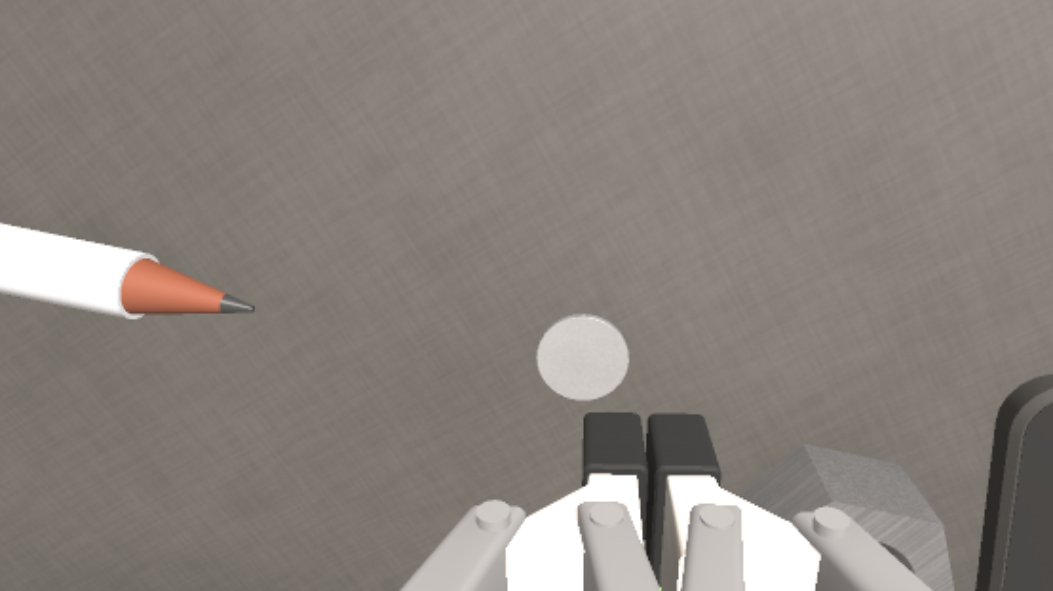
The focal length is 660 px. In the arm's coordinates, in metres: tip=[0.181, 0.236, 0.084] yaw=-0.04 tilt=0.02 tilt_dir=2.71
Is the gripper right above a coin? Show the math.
Coin: at (582, 358)
Spot straight below the gripper: (635, 400)
Gap right in the picture ≈ -0.011 m
Gap up in the picture ≈ 0.011 m
Picture right, in the arm's axes = (cos(yaw), sin(yaw)) = (cos(-0.04), sin(-0.04)) = (0.999, -0.040)
Picture up, in the arm's axes = (-sin(yaw), cos(yaw)) = (0.040, 0.999)
Move = gap right × picture right + gap up × picture up = -0.011 × (0.999, -0.040) + 0.011 × (0.040, 0.999) = (-0.011, 0.011) m
New position = tip + move = (0.181, 0.236) + (-0.011, 0.011) = (0.170, 0.247) m
Length of the move = √((-0.011)² + 0.011²) = 0.016 m
Lined up (within 0.02 m)? 0.016 < 0.02, so yes
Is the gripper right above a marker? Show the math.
Marker: at (48, 266)
Spot straight below the gripper: (635, 400)
Gap right in the picture ≈ -0.113 m
Gap up in the picture ≈ 0.031 m
Picture right, in the arm's axes = (cos(yaw), sin(yaw)) = (cos(-0.04), sin(-0.04)) = (0.999, -0.040)
Picture up, in the arm's axes = (-sin(yaw), cos(yaw)) = (0.040, 0.999)
Move = gap right × picture right + gap up × picture up = -0.113 × (0.999, -0.040) + 0.031 × (0.040, 0.999) = (-0.112, 0.035) m
New position = tip + move = (0.181, 0.236) + (-0.112, 0.035) = (0.069, 0.271) m
Length of the move = √((-0.112)² + 0.035²) = 0.117 m
Lined up (within 0.02 m)? 0.117 ≥ 0.02, so no
